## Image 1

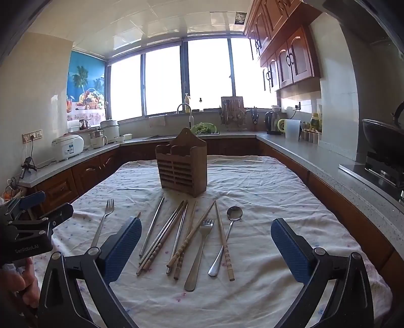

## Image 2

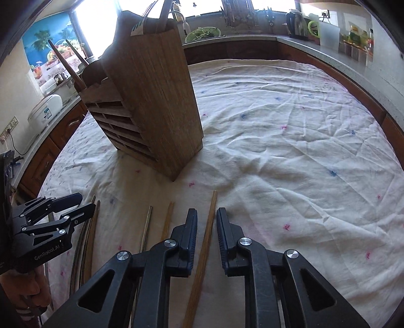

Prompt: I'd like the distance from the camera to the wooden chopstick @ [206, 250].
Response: 11.1 centimeters

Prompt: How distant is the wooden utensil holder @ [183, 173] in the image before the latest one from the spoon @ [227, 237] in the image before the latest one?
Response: 22.2 centimeters

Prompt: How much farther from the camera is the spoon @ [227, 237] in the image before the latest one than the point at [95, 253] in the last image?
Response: 14.9 centimeters

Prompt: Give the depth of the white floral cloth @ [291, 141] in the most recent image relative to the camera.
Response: 15.6 centimeters

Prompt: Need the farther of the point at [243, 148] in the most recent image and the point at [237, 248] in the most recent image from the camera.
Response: the point at [243, 148] in the most recent image

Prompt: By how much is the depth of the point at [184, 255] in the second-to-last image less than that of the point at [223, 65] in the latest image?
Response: 8.6 centimeters

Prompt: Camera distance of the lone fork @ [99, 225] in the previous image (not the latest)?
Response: 29.2 centimeters

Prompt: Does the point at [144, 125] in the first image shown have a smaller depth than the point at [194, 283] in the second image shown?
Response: nope

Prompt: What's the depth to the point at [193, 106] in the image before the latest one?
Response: 198.5 centimeters

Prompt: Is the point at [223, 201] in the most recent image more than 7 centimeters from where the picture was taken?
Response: yep

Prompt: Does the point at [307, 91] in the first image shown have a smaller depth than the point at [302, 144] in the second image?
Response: nope

